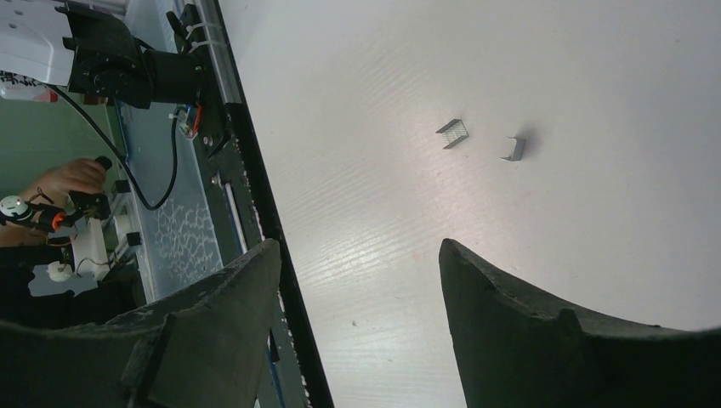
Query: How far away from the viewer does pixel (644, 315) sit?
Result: Roughly 0.177 meters
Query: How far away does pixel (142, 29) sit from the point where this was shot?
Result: Roughly 0.634 meters
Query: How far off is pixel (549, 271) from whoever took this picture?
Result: Roughly 0.206 meters
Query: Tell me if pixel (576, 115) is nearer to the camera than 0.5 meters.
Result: Yes
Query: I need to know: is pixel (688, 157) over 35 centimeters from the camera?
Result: No
